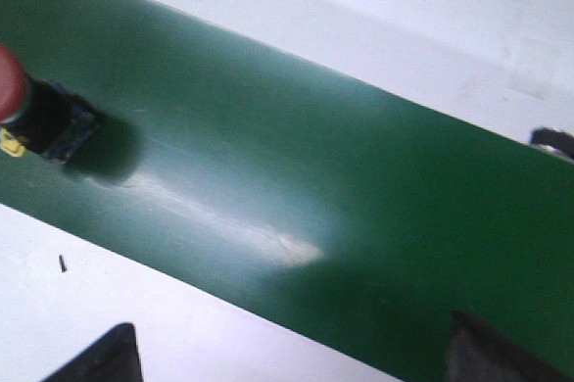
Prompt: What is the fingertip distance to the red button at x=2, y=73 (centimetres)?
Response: ~18.8 centimetres

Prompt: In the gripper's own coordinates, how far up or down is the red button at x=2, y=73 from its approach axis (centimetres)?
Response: 5.7 centimetres up

